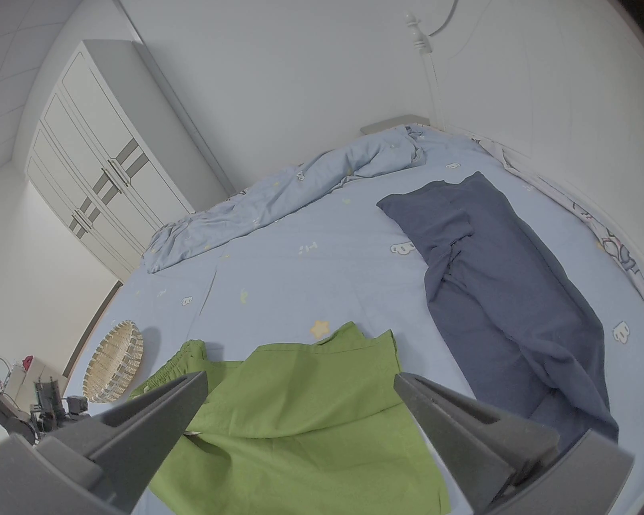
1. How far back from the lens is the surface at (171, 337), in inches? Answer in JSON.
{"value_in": 17.2}
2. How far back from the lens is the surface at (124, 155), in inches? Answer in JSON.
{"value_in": 35.4}
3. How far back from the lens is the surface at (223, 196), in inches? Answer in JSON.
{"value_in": 62.3}
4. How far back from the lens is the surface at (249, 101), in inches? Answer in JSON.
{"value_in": 48.2}
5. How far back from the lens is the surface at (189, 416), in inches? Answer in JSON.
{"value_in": 2.3}
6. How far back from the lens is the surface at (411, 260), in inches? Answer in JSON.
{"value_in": 14.9}
